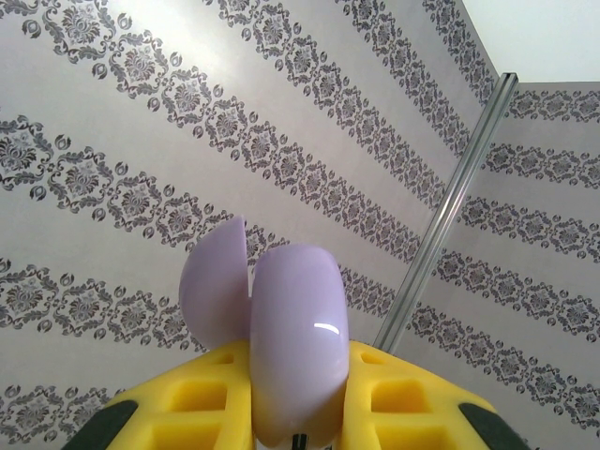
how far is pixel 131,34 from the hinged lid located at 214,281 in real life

0.382 m

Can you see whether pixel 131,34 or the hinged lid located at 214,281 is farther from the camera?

Pixel 131,34

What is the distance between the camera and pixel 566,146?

0.740 m

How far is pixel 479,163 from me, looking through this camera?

0.846 m

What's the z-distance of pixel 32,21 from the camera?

0.322 m

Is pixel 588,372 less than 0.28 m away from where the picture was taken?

No

